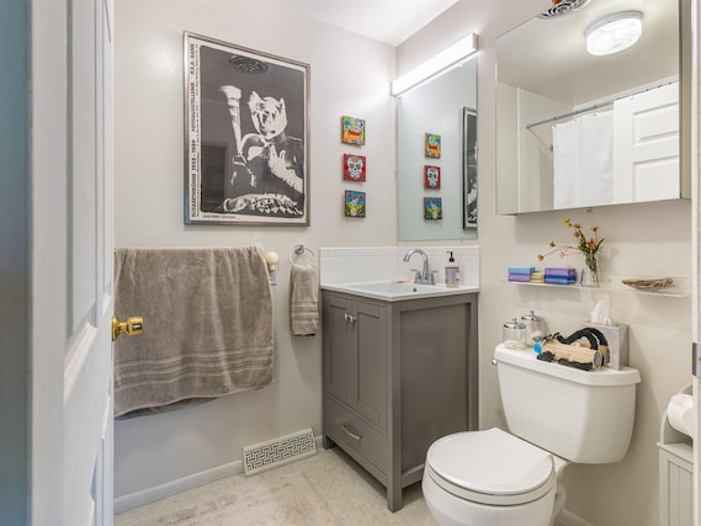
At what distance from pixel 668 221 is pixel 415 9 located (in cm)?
160

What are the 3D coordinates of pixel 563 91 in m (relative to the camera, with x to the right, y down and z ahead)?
(0.86, -0.69, 1.49)

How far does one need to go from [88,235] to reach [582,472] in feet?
6.03

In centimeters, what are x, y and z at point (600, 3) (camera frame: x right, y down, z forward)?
(90, -94, 134)

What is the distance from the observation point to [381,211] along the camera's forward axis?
7.54 feet

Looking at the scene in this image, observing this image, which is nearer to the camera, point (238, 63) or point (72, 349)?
point (72, 349)

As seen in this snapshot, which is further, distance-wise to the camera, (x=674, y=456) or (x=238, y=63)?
(x=238, y=63)

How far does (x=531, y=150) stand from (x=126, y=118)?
175cm

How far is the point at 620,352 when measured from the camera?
1.27m

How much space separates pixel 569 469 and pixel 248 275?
162cm

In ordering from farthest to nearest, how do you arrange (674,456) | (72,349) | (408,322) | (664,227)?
(408,322) > (664,227) > (674,456) > (72,349)

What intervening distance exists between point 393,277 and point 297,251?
26.6 inches

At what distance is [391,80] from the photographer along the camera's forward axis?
2.34 meters

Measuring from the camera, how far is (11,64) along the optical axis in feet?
0.68

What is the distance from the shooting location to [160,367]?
5.17 feet

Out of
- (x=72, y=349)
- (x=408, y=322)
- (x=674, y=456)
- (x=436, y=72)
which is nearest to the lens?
(x=72, y=349)

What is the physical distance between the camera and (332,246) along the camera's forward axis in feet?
6.92

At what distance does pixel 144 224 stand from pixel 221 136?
1.80 ft

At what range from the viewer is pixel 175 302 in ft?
5.29

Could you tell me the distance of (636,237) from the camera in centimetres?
129

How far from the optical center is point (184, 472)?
1.73m

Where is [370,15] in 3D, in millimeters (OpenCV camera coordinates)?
(107, -1359, 2021)

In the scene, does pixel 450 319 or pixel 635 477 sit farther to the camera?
pixel 450 319
